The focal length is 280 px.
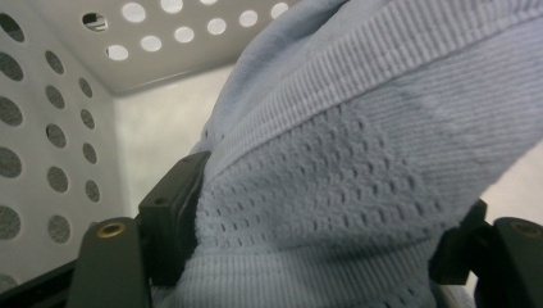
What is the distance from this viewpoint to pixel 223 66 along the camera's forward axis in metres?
0.139

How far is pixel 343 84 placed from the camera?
52 millimetres

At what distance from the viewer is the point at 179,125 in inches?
5.03

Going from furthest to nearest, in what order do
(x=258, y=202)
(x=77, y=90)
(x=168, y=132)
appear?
(x=168, y=132), (x=77, y=90), (x=258, y=202)

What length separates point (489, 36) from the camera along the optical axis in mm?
42

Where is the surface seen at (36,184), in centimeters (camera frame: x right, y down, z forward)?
(-6.1, 0.8, 7.2)

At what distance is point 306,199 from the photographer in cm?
6.1

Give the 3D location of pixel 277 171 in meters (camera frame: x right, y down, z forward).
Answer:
(0.001, 0.004, 0.062)

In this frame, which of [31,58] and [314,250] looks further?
[31,58]

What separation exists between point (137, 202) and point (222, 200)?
63mm

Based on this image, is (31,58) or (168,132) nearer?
(31,58)

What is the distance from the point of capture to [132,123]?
0.127 meters

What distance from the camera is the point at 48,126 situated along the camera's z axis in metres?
0.082

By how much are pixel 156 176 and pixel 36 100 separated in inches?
1.94

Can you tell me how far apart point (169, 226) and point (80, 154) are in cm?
5.4

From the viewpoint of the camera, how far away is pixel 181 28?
0.115m

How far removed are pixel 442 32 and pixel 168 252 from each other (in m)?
0.069

